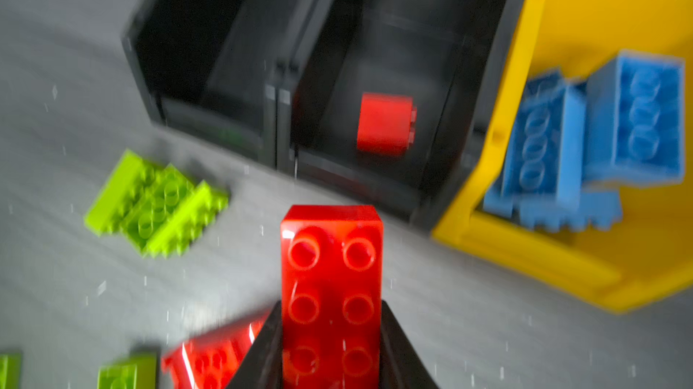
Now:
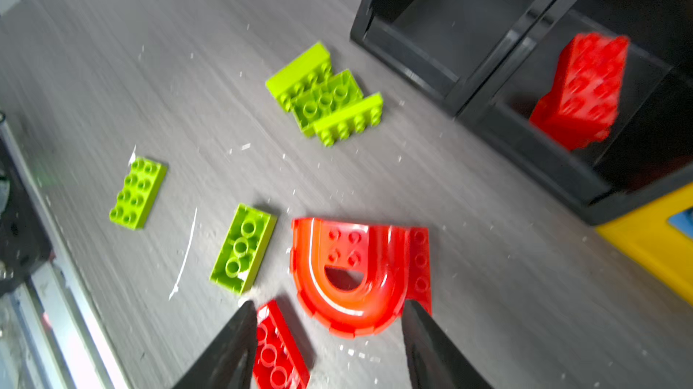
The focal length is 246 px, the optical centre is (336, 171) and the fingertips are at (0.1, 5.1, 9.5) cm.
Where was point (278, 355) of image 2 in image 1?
out of view
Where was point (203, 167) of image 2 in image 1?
[61, 333]
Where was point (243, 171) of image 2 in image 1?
[107, 317]
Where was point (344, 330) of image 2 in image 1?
out of view
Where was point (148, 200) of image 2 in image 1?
out of view
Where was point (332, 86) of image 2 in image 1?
[161, 188]
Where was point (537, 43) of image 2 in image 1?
[293, 93]
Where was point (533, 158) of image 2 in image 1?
[356, 191]
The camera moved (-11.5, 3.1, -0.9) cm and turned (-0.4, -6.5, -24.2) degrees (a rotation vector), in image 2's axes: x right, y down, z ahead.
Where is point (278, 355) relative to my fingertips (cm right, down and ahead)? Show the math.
In image 1: out of view, so can't triangulate
Depth: about 19.1 cm
Right of the camera: about -4.5 cm
Down from the camera: about 13.3 cm
Offset = (right, down, depth) - fingertips = (-4.5, 13.3, 19.1) - (0.1, 5.1, 9.5) = (-4.6, 8.2, 9.6) cm
Is that point where the fingertips would close? no
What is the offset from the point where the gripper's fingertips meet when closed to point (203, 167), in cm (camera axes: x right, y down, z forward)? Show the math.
In image 1: (61, 333)
Lens distortion: small
With the camera's turn undone = (61, 333) rotated by (0.4, 6.5, 24.2) degrees = (82, 206)
Shift in x = 82 - 203 = -121 px
Pixels from centre = 82 - 336 = -254 px
Depth = (focal length * move right - pixels from centre * move ahead) / shift = (246 * (-11.5) - (-254) * (-0.9)) / (-121) = (-2829 - 228.6) / (-121) = -3057.6 / (-121) = 25.3 cm
Right of the camera = (x - centre x) * depth / focal length = (203 - 336) * 25.3 / 246 = -13.7 cm
Down from the camera = (y - centre y) * depth / focal length = (167 - 171) * 25.3 / 246 = -0.4 cm
Offset = (right, down, depth) - fingertips = (-13.7, -0.4, 25.3) - (0.1, 5.1, 9.5) = (-13.8, -5.5, 15.8) cm
Is that point where the fingertips would close? no
